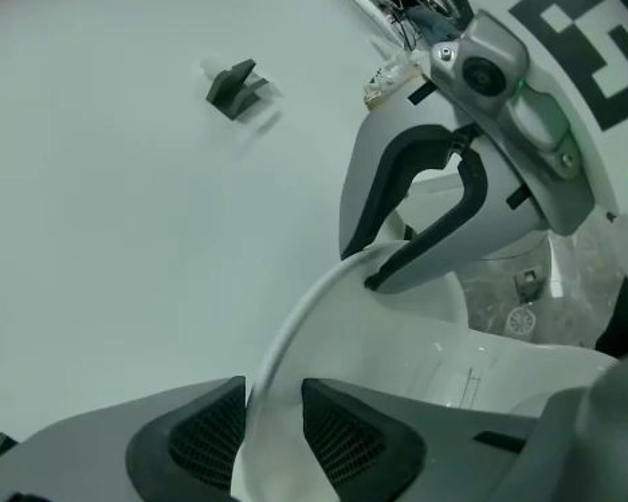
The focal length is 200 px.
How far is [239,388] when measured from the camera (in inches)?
2.92

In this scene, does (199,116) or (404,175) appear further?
(199,116)

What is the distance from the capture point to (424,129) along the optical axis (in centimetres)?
9.1

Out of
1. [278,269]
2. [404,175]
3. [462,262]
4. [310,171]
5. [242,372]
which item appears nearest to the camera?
[462,262]

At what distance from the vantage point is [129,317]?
0.913 feet

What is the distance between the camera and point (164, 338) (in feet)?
1.03

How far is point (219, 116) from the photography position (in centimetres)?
47.4

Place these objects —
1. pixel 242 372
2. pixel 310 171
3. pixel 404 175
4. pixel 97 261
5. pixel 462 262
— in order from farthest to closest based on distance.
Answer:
pixel 310 171, pixel 242 372, pixel 97 261, pixel 404 175, pixel 462 262

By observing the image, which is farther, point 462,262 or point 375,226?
point 375,226

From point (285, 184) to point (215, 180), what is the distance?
8.13 inches

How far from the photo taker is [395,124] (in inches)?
3.89

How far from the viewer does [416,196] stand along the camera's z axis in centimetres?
72.7

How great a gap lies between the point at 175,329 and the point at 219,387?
376 millimetres

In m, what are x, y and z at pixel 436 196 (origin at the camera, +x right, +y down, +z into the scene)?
(0.438, -0.199, 0.689)

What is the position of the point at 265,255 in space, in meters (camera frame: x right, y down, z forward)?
(-0.124, 0.011, 0.506)

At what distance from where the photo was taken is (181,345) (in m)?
0.34

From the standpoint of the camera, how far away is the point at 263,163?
1.794 ft

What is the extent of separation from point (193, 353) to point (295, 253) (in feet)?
1.22

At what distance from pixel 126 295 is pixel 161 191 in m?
0.23

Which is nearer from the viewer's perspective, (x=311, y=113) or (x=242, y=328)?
(x=242, y=328)

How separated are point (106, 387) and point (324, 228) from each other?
2.321 ft

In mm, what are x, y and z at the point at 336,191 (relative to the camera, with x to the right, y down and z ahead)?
(82, -215, 735)

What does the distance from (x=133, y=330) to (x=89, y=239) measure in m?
0.21
